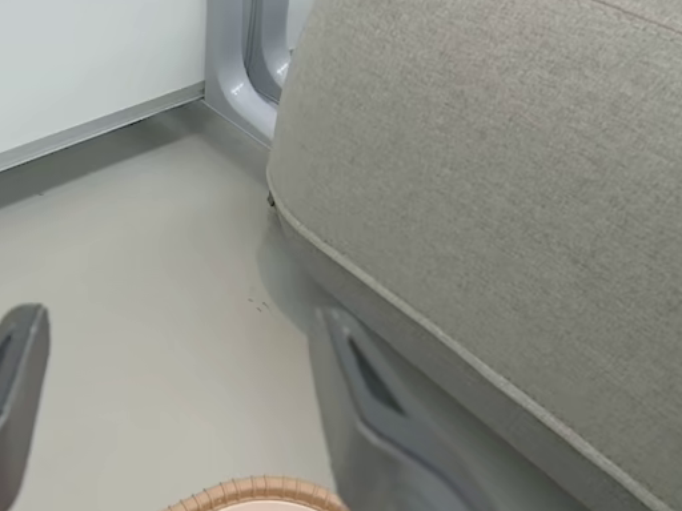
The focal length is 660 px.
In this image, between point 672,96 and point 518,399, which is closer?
point 672,96

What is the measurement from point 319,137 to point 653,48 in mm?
196

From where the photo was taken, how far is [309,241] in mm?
511

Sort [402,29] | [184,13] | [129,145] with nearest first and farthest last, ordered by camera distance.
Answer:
1. [402,29]
2. [184,13]
3. [129,145]

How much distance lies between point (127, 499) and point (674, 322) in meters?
0.341

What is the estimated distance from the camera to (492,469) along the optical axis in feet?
1.715

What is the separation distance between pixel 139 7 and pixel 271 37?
0.613ft

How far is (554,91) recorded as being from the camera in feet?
1.173

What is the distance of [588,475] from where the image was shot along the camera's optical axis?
1.422 feet

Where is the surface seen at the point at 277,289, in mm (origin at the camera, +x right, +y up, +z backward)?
(-57, -31, -616)

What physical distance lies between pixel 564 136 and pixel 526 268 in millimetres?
74

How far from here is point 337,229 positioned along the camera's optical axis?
48.2 centimetres

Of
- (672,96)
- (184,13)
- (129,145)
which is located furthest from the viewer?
(129,145)

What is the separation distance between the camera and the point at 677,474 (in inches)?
15.12

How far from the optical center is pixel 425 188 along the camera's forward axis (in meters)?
0.415

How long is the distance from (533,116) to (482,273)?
0.094m

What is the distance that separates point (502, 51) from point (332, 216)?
15.9 cm

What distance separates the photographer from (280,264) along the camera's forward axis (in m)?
0.641

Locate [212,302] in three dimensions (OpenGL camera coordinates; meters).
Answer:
(-0.113, -0.042, -0.586)

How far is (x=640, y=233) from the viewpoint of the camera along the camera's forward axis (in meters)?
0.348

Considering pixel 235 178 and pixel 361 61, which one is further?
pixel 235 178

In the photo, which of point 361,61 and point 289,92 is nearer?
point 361,61

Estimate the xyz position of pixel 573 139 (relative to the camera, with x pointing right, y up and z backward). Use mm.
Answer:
(109, 56, -355)
